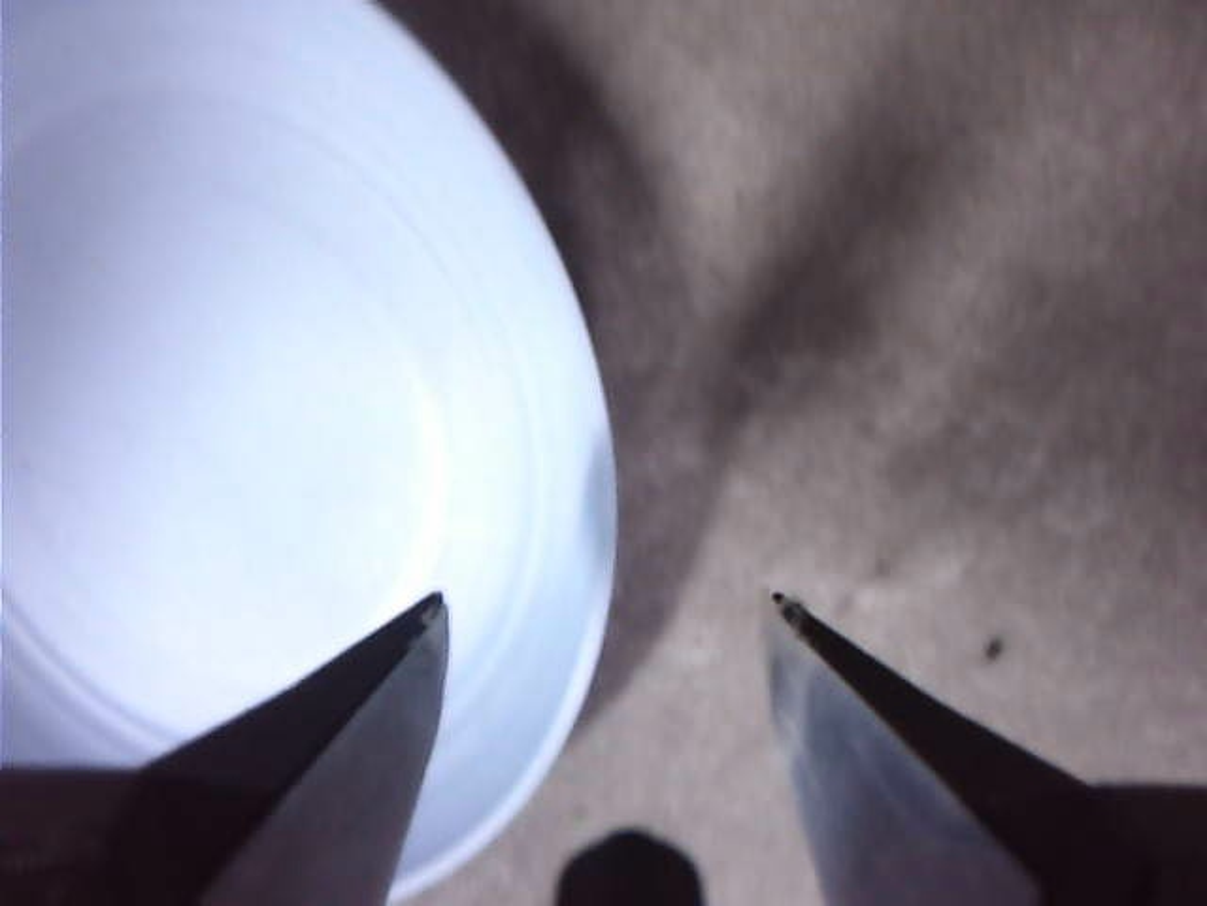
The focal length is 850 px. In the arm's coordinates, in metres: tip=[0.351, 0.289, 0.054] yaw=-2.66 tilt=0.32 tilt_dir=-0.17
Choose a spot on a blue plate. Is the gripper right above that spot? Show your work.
Blue plate: at (244, 414)
Spot straight below the gripper: (665, 548)
Offset right in the picture ≈ -0.091 m
Offset up in the picture ≈ 0.024 m
Picture right, in the arm's axes = (cos(yaw), sin(yaw)) = (cos(-2.66), sin(-2.66)) = (-0.886, -0.463)
Picture up, in the arm's axes = (-sin(yaw), cos(yaw)) = (0.463, -0.886)
Move = offset right × picture right + offset up × picture up = -0.091 × (-0.886, -0.463) + 0.024 × (0.463, -0.886) = (0.092, 0.021) m
New position = tip + move = (0.351, 0.289) + (0.092, 0.021) = (0.443, 0.310) m
Distance to move = √(0.092² + 0.021²) = 0.094 m
Lined up (within 0.02 m)? 0.094 ≥ 0.02, so no
